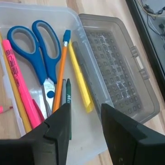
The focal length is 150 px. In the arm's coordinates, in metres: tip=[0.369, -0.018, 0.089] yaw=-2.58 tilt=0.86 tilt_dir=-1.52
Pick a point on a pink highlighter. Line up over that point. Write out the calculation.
Pink highlighter: pixel (19, 82)
Spot straight below the gripper: (39, 122)
Error right in the image ≈ -0.034 m
Error up in the image ≈ 0.045 m
Image right, in the arm's axes = (cos(yaw), sin(yaw)) = (cos(-2.58), sin(-2.58)) = (-0.846, -0.533)
Image up, in the arm's axes = (-sin(yaw), cos(yaw)) = (0.533, -0.846)
Move = error right * image right + error up * image up = -0.034 * (-0.846, -0.533) + 0.045 * (0.533, -0.846) = (0.053, -0.020) m
Target = tip + move = (0.369, -0.018) + (0.053, -0.020) = (0.422, -0.038) m
Distance to move = sqrt(0.053^2 + (-0.020)^2) = 0.057 m
Lined up before the move (within 0.02 m)? 0.057 >= 0.02, so no
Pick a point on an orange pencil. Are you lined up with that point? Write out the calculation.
Orange pencil: pixel (61, 68)
Spot straight below the gripper: (39, 122)
Error right in the image ≈ 0.022 m
Error up in the image ≈ 0.077 m
Image right, in the arm's axes = (cos(yaw), sin(yaw)) = (cos(-2.58), sin(-2.58)) = (-0.846, -0.533)
Image up, in the arm's axes = (-sin(yaw), cos(yaw)) = (0.533, -0.846)
Move = error right * image right + error up * image up = 0.022 * (-0.846, -0.533) + 0.077 * (0.533, -0.846) = (0.022, -0.077) m
Target = tip + move = (0.369, -0.018) + (0.022, -0.077) = (0.391, -0.095) m
Distance to move = sqrt(0.022^2 + (-0.077)^2) = 0.080 m
Lined up (within 0.02 m)? 0.080 >= 0.02, so no
